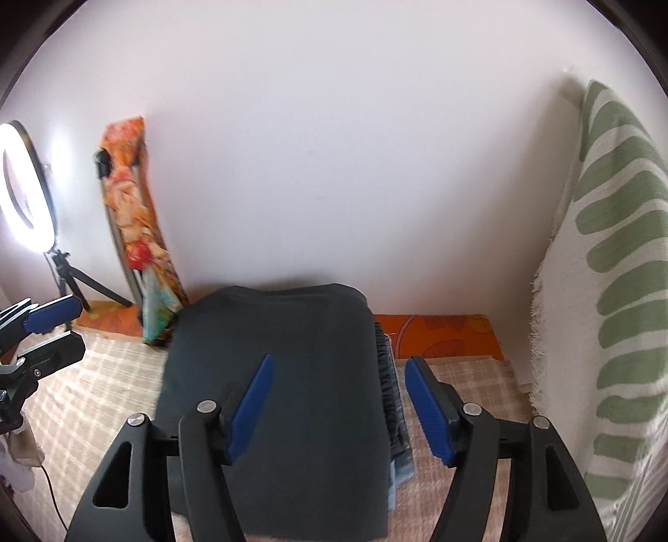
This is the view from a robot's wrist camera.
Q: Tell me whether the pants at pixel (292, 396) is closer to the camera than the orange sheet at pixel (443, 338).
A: yes
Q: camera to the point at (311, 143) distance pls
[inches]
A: 8.8 inches
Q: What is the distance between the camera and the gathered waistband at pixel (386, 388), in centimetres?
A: 22.9 centimetres
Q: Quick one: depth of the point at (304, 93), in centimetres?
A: 18.5 centimetres
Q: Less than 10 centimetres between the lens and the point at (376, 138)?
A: no
